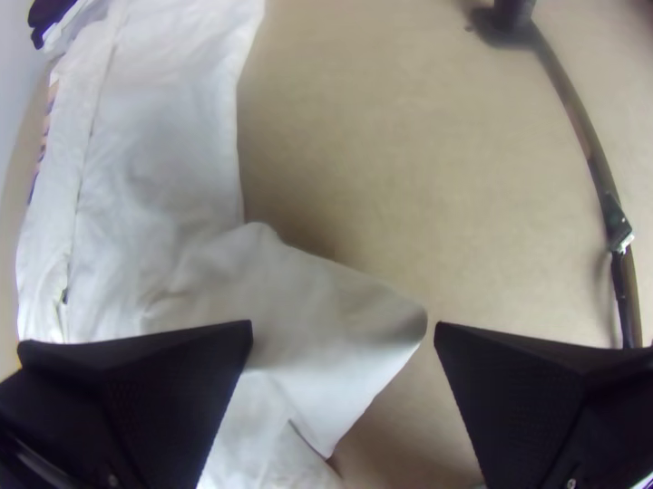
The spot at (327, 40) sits 190 mm from the camera.
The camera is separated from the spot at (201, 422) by 73 mm.
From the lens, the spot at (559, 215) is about 136 mm away.
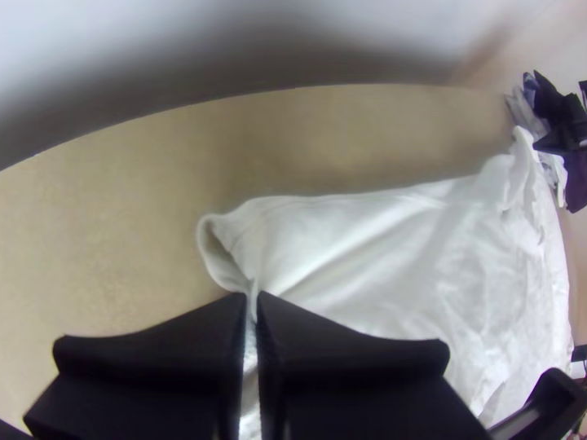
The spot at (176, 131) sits 136 mm from the camera.
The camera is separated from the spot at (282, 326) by 67 mm.
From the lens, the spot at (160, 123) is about 134 mm away.
